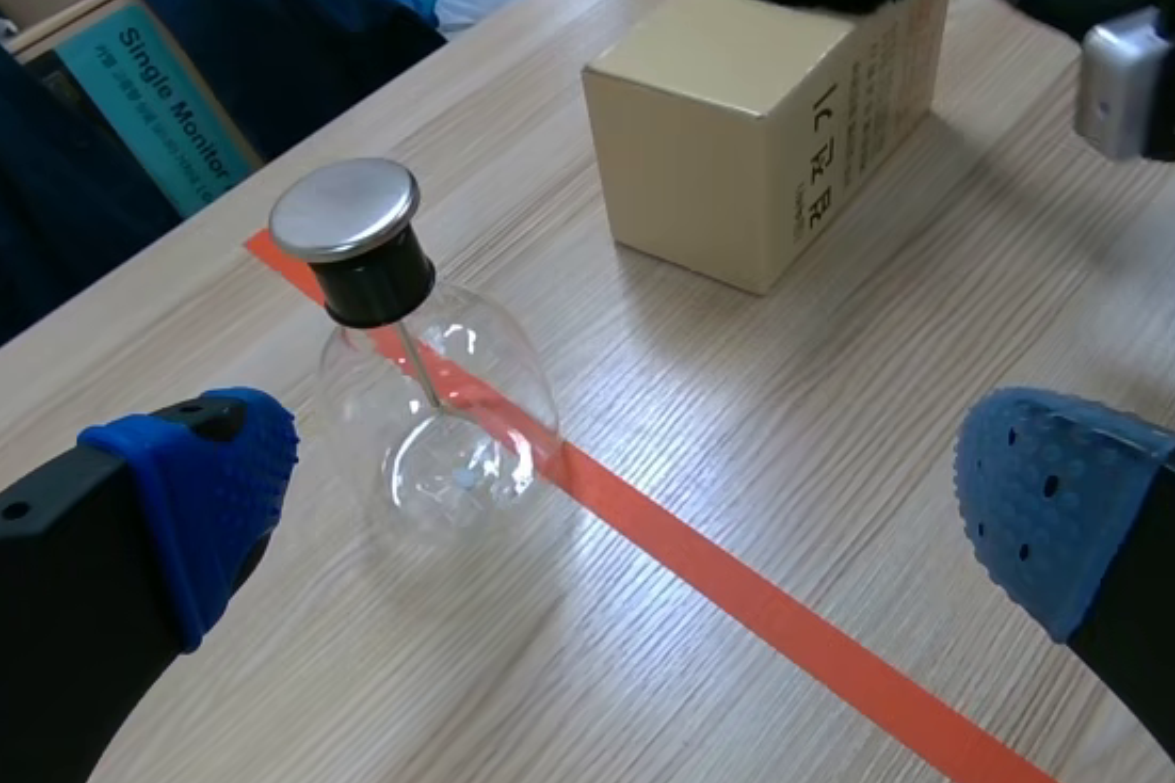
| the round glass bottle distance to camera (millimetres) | 318 |
